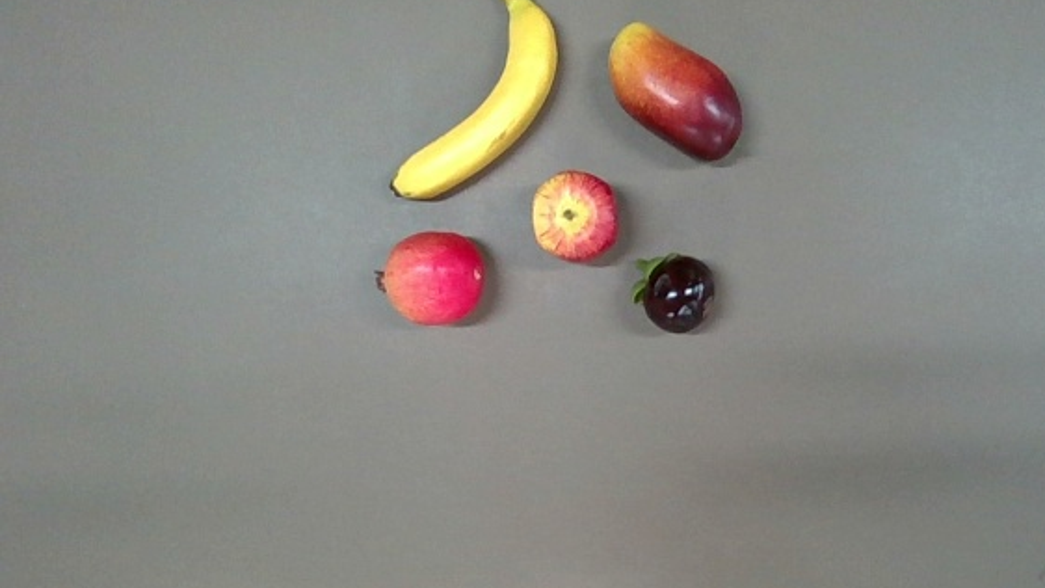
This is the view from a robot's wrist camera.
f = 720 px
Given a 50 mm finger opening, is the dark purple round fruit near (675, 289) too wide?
Yes.
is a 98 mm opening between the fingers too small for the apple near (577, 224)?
No.
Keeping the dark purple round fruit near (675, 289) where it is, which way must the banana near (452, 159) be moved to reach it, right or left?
Right.
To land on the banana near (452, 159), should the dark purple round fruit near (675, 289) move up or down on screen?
Up.
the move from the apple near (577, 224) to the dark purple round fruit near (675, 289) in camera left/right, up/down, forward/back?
Right: 76 mm, then down: 47 mm, then forward: 15 mm.
